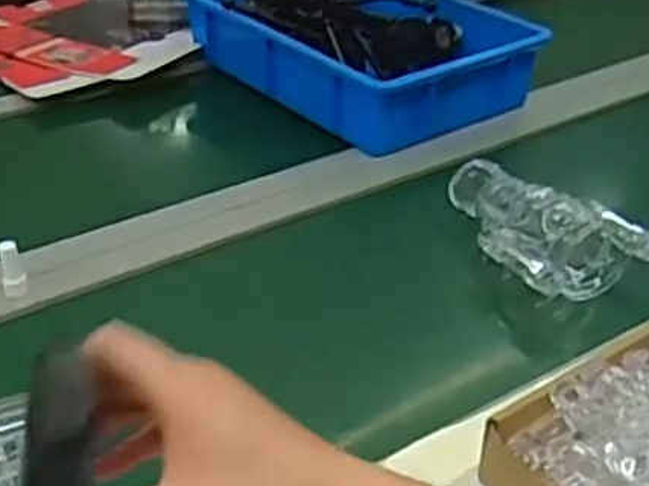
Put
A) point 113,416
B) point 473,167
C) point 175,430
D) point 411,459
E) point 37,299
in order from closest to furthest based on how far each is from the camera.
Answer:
point 175,430
point 113,416
point 411,459
point 37,299
point 473,167

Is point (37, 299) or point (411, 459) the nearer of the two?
point (411, 459)

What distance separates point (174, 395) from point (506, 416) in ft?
0.988

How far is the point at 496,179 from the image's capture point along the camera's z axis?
895mm

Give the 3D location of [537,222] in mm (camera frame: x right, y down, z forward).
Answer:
(188, -18, 810)

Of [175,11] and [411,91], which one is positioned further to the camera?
[175,11]

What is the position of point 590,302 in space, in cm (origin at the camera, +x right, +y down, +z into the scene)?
(23.6, 5.4, 81.4)

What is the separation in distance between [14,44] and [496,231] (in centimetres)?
74.8

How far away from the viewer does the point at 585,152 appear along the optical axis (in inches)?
55.92

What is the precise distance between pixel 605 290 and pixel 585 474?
310 millimetres

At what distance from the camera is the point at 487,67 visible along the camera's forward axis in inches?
41.00

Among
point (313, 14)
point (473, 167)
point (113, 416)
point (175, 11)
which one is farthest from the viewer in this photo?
point (175, 11)

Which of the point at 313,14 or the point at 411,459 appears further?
the point at 313,14

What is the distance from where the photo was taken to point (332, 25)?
1.125 metres

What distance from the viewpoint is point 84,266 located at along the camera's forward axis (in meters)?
0.823

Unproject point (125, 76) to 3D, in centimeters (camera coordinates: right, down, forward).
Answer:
(-25.3, -21.1, 114.6)

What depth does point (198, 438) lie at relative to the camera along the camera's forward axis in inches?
13.03

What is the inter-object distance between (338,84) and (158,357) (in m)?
0.692

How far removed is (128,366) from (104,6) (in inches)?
43.57

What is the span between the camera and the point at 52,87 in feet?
3.681

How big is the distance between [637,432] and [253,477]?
1.013 feet

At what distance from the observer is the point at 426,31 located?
1.067 metres

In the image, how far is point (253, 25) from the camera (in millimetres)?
1097
